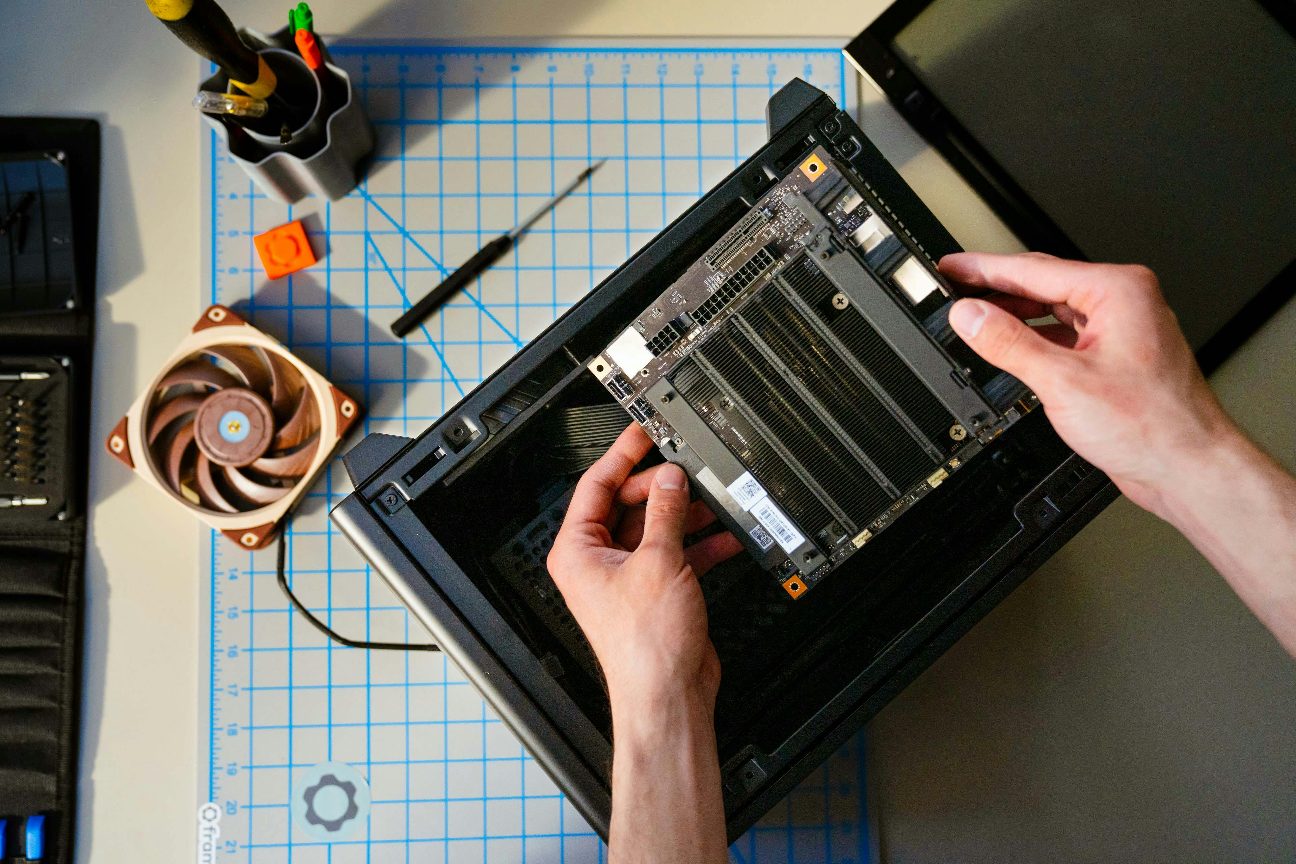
I'd like to know the width of the precision screwdriver at (480, 261). Reply in plain English. -> Just about 0.011 m.
Tell me how far it is between the tool holder cup at (313, 119) and the precision screwdriver at (480, 261). Reply in plain English. -> approx 0.136 m
Which is the more distant of the fan cable at (324, 626) and the mainboard at (806, 375)? Reply in plain English. -> I'd go with the fan cable.
What is the longest dimension of the precision screwdriver at (480, 261)? Reply in plain English. -> 0.187 m end to end.
